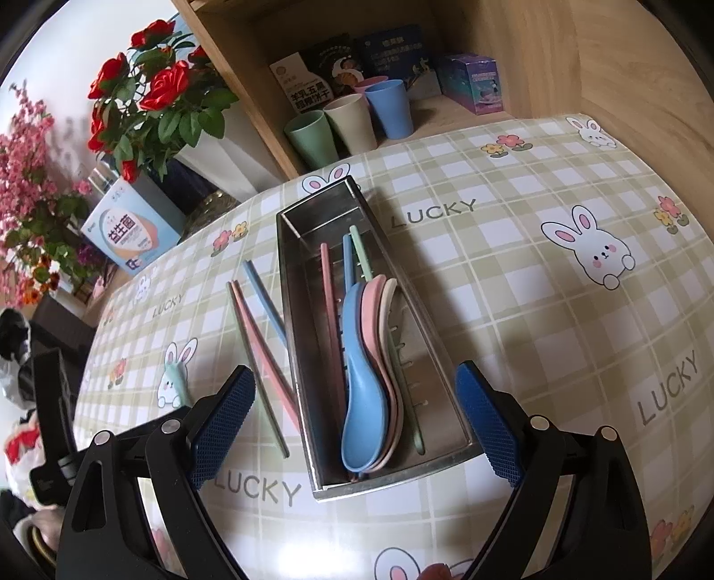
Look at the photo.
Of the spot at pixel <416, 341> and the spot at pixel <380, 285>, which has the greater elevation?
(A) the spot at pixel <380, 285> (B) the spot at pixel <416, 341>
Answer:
A
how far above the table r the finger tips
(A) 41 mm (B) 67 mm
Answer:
B
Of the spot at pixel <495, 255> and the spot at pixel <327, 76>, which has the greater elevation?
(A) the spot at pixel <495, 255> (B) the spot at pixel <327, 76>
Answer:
B
